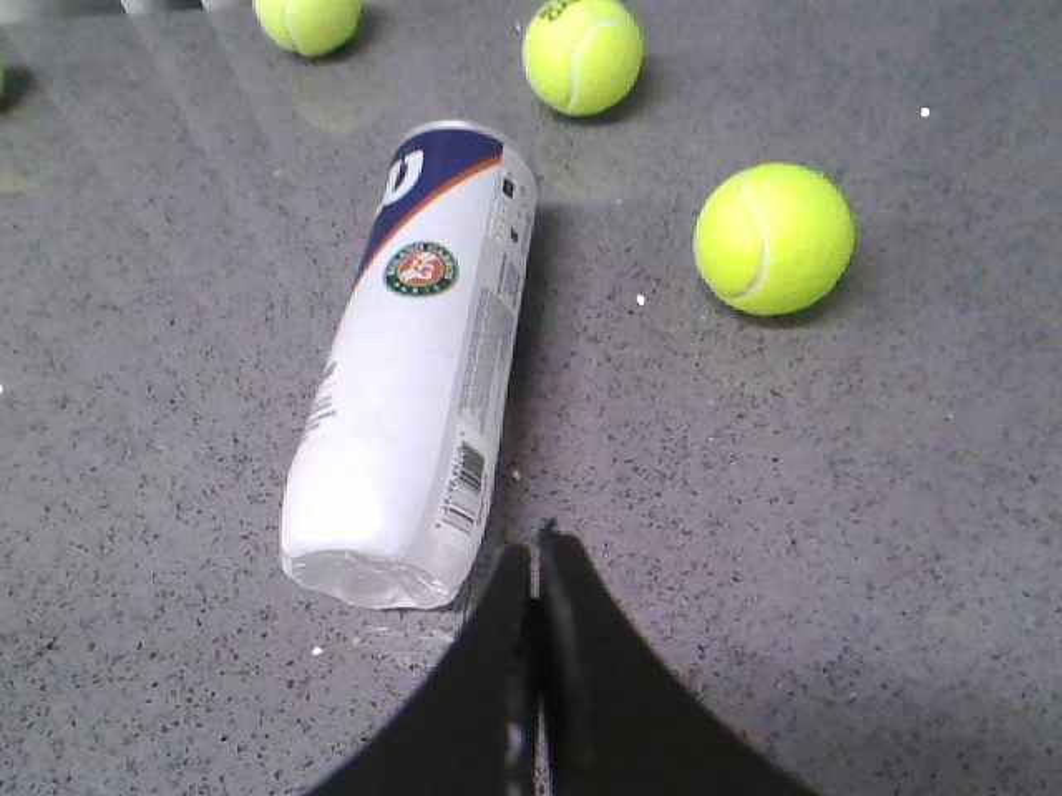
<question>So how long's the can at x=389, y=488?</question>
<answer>20.7 cm</answer>
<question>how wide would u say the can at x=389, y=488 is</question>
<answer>6.6 cm</answer>
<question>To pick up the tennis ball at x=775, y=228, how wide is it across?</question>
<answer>6.3 cm</answer>
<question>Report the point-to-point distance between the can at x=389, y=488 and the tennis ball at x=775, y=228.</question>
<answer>18.6 cm</answer>
